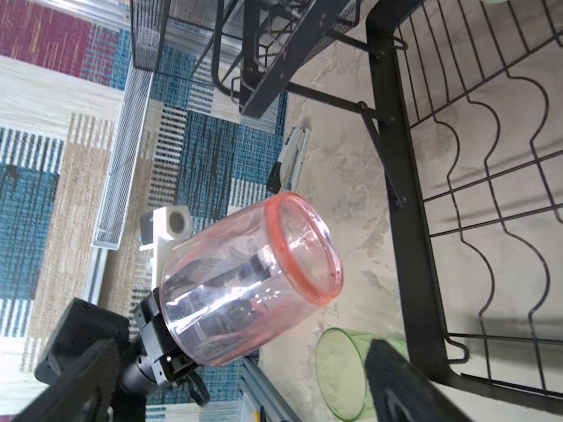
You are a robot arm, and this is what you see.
**Question:** Does the part of the dish rack at pixel column 509, row 129 fall inside the right half of the frame?
**Answer:** yes

**Question:** In which direction, right or left, would the dish rack at pixel column 509, row 129 travel across the frame if it were brought toward the middle?
**Answer:** left

